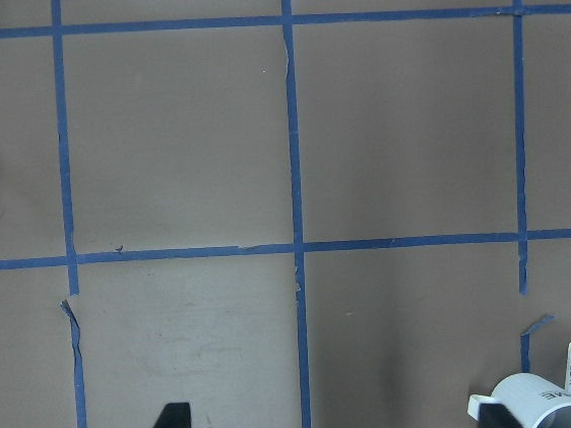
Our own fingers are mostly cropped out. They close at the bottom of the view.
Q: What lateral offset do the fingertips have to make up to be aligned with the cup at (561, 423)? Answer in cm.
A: 26.4 to the right
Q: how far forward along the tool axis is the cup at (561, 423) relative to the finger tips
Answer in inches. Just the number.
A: 12.5
